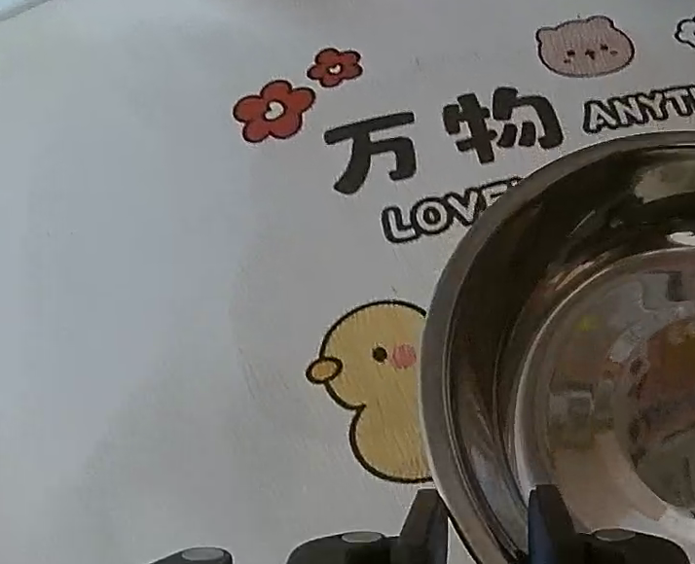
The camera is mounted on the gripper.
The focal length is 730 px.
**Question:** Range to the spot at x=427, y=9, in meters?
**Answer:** 0.30m

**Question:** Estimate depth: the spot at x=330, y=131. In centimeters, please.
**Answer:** 27cm

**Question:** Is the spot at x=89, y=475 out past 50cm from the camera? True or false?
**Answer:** false

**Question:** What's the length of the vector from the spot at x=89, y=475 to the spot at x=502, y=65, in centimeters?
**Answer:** 21cm

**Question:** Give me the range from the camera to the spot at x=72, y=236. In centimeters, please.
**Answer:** 27cm

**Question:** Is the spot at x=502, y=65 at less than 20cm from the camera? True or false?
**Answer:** false

